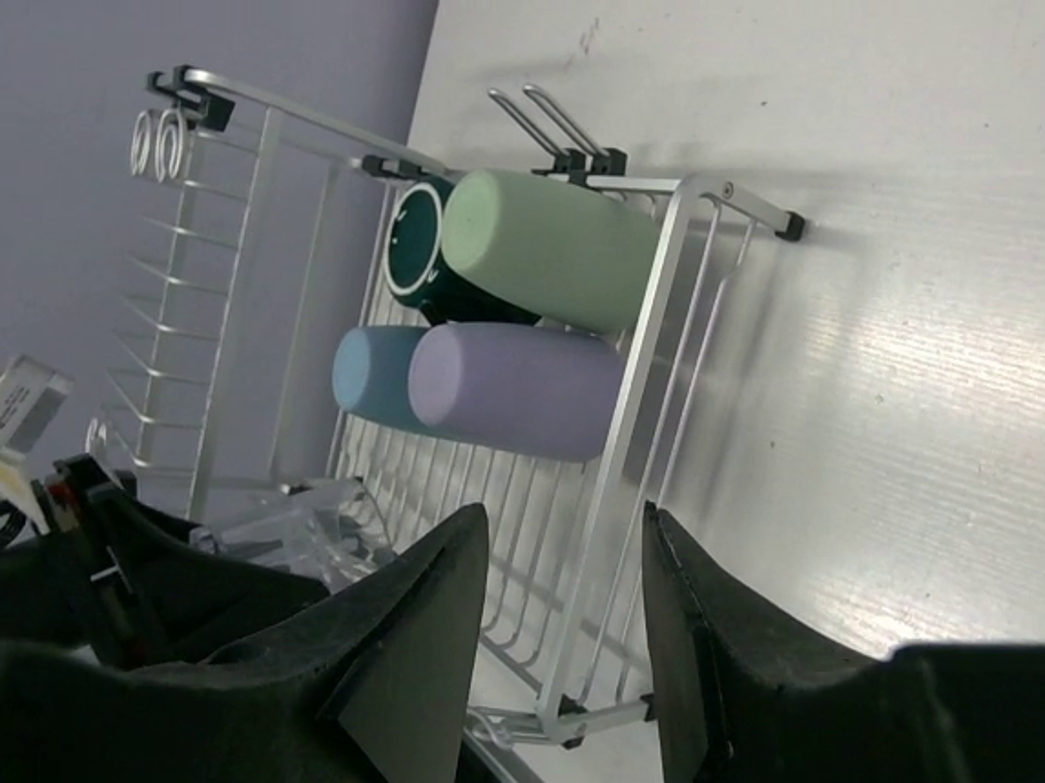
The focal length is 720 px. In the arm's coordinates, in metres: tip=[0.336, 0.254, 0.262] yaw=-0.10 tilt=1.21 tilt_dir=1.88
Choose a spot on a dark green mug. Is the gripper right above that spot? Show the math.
Dark green mug: pixel (420, 281)
Where the gripper would land: (981, 535)
Offset right in the image ≈ -0.250 m
Offset up in the image ≈ 0.150 m
Image right, in the arm's axes = (cos(yaw), sin(yaw)) = (cos(-0.10), sin(-0.10)) = (0.995, -0.100)
Image up, in the arm's axes = (-sin(yaw), cos(yaw)) = (0.100, 0.995)
Move = offset right * image right + offset up * image up = -0.250 * (0.995, -0.100) + 0.150 * (0.100, 0.995) = (-0.234, 0.174) m
Target = tip + move = (0.336, 0.254) + (-0.234, 0.174) = (0.102, 0.428) m
Distance to move = sqrt((-0.234)^2 + 0.174^2) = 0.292 m
Lined up (within 0.02 m)? 0.292 >= 0.02, so no
